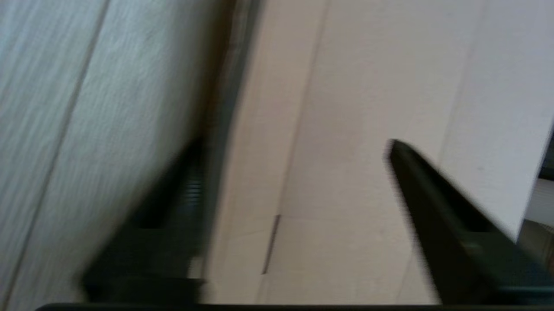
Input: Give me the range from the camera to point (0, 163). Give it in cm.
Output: 9.5 centimetres.
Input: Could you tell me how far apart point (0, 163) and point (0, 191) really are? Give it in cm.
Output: 1.0 centimetres.
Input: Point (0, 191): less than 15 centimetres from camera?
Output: Yes.
